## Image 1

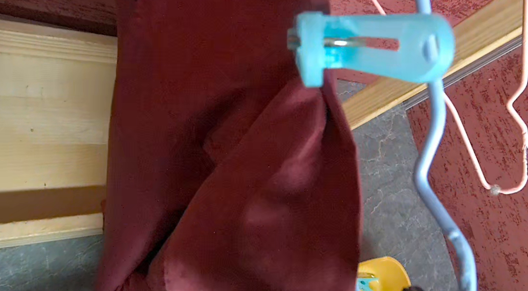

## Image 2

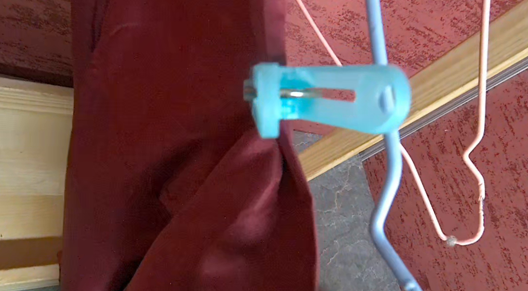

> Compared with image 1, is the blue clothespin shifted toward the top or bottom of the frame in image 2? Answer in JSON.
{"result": "bottom"}
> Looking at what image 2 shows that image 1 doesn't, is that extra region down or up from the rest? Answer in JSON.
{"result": "up"}
